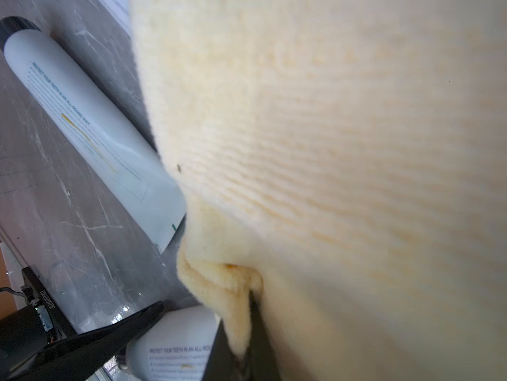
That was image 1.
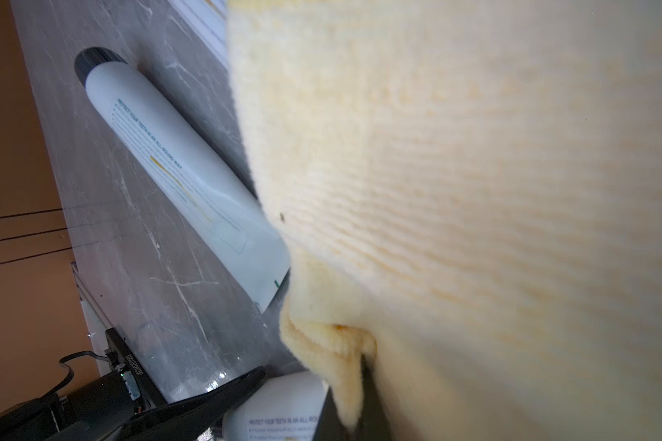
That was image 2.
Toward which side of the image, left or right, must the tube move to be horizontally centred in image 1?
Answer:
right
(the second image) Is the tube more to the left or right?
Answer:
left
